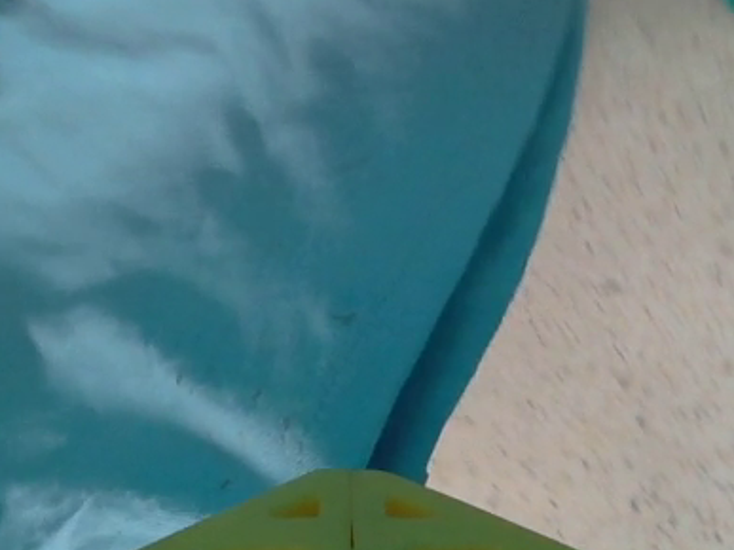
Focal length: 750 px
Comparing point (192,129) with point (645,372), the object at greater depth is point (192,129).
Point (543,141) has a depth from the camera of 36.5 centimetres.
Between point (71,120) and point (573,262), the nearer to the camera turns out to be point (573,262).
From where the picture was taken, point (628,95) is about 36.0 centimetres away.
